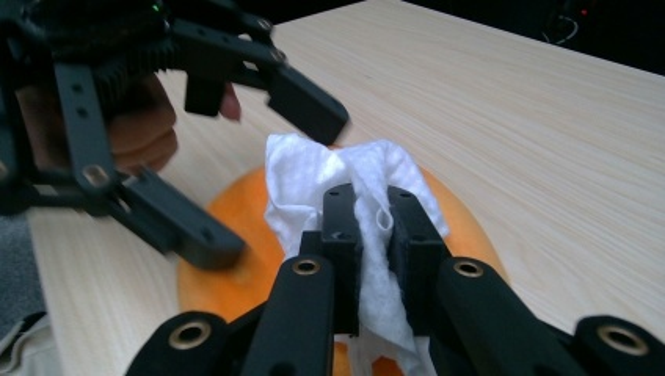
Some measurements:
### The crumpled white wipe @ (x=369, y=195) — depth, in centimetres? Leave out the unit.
9.1

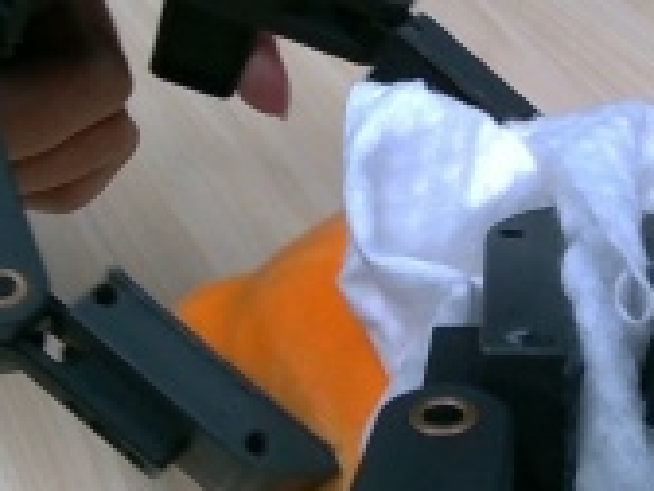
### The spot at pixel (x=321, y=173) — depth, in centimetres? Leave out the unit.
30.1

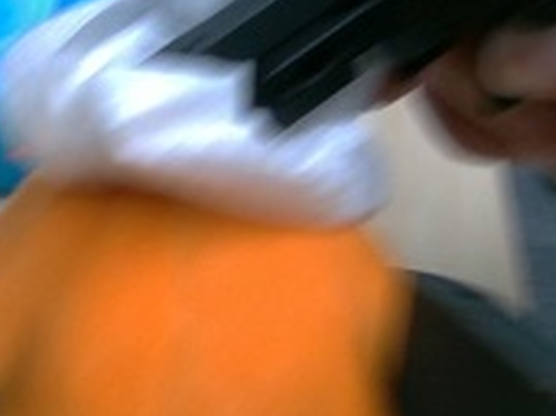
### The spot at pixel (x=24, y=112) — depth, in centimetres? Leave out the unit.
11.4

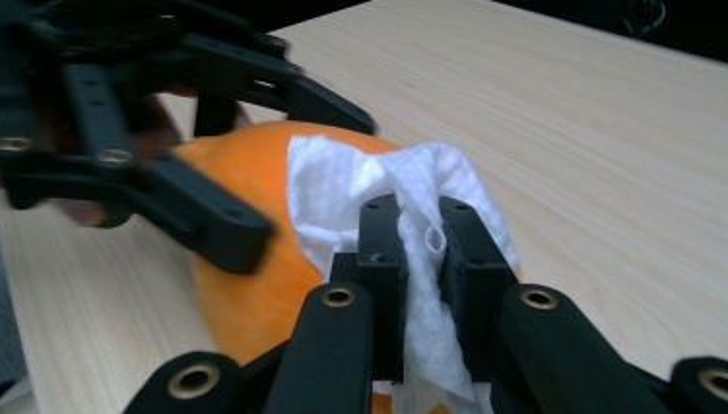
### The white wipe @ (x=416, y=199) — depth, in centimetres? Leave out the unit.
9.6

